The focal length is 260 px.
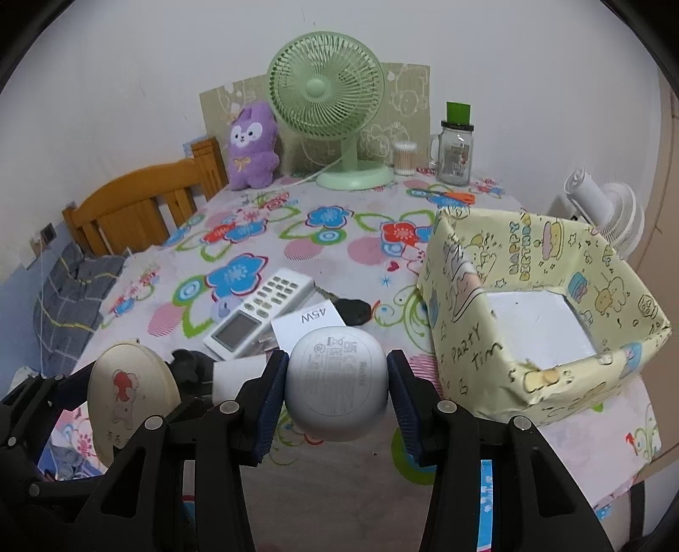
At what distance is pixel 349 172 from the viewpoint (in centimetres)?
51.8

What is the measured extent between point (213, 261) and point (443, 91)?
632mm

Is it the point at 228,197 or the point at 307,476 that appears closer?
the point at 307,476

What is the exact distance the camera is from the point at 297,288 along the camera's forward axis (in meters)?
0.255

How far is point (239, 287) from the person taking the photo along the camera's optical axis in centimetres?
29.4

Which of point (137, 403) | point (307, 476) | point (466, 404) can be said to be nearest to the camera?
point (137, 403)

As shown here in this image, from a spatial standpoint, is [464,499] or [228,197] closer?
[464,499]

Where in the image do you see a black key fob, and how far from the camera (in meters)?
(354,312), 0.247 meters

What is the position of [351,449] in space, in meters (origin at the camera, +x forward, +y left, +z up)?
(0.155, -0.009, -0.108)

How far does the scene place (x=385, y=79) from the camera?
0.464m

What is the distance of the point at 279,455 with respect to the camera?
0.154 meters

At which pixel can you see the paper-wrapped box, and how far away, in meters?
[539,374], 0.078 meters

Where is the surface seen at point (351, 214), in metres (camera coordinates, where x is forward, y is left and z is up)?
(0.410, -0.022, 0.123)

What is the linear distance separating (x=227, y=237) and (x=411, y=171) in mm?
433

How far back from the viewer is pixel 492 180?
1.752 feet

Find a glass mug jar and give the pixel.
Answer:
[454, 157]

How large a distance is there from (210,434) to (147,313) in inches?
11.92

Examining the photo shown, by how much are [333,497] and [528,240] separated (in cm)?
26.3

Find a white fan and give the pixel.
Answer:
(603, 208)

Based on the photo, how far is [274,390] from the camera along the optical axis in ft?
0.299

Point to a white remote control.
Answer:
[261, 312]

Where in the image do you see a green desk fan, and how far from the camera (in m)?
(329, 102), 0.350 m

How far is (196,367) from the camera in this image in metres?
0.195
